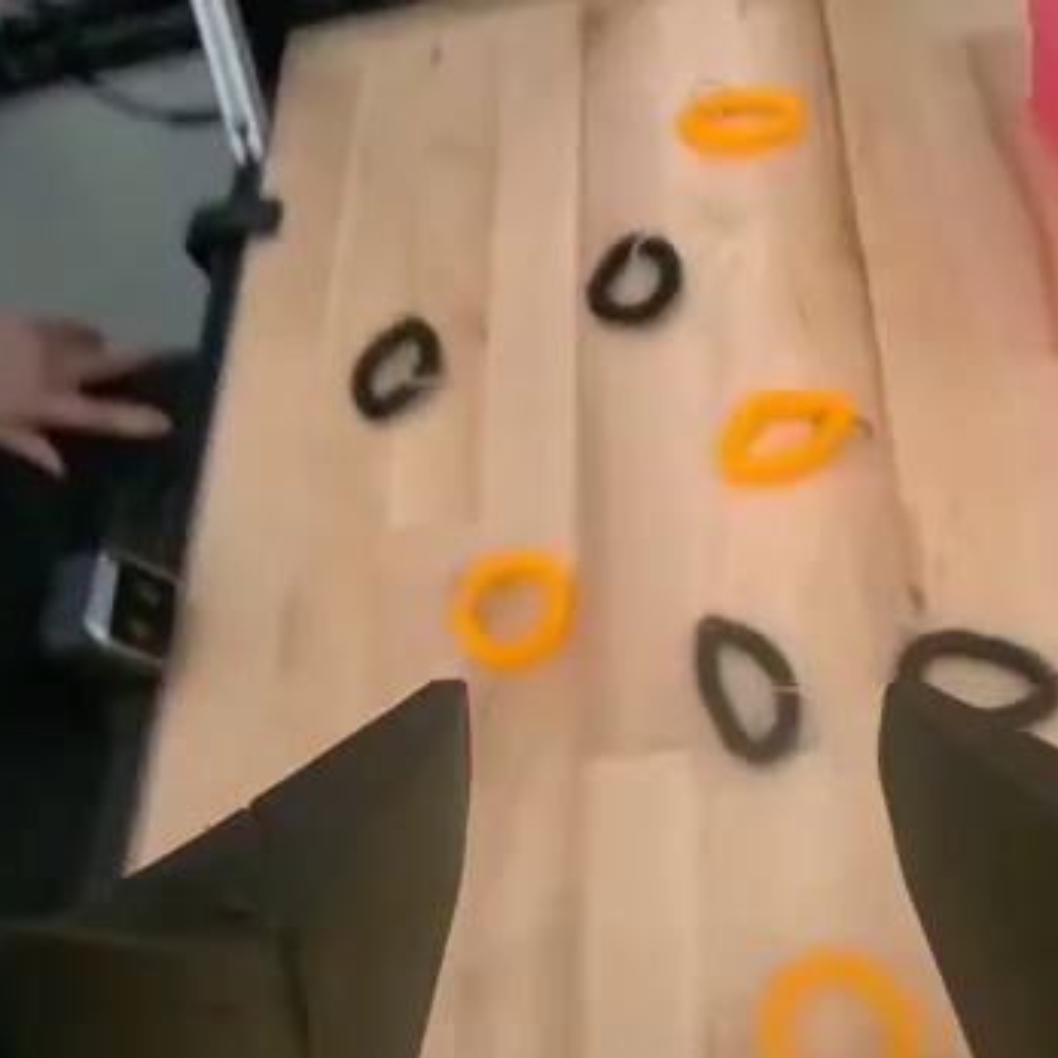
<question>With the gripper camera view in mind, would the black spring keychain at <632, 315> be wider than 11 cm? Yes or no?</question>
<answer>no</answer>
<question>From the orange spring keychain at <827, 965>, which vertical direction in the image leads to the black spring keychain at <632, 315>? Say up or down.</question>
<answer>up</answer>
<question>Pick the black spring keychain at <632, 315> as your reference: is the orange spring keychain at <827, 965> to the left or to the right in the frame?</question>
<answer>right</answer>
